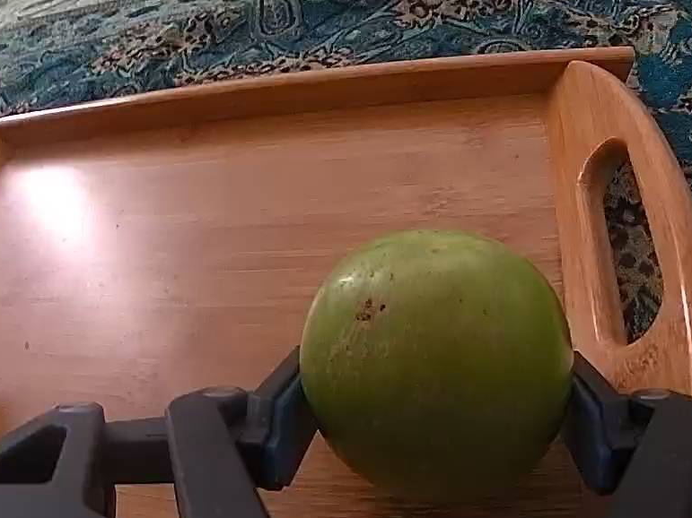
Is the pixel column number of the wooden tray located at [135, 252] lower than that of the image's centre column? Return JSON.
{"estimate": "yes"}

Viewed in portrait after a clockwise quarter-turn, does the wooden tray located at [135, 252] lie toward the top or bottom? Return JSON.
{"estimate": "top"}

